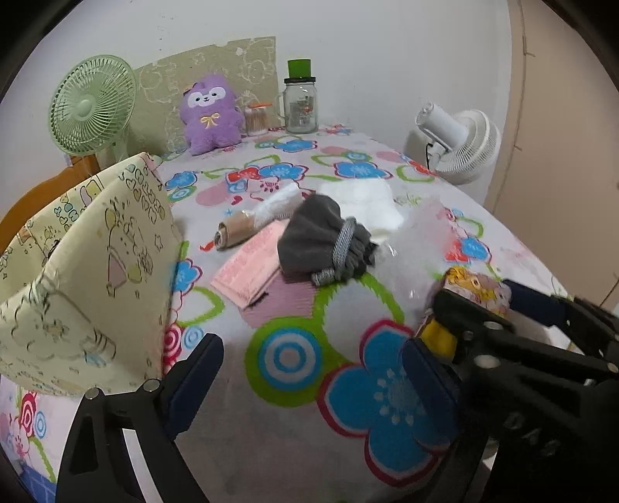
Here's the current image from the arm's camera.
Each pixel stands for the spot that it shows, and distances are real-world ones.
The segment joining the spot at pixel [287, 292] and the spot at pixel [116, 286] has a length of 4.4 in.
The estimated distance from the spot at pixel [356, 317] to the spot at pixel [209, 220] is 7.3 in.
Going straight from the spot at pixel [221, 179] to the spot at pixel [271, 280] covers 9.1 in.
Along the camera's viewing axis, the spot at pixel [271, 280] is 6.8 in out.
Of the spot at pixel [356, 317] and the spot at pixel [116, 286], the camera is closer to the spot at pixel [116, 286].
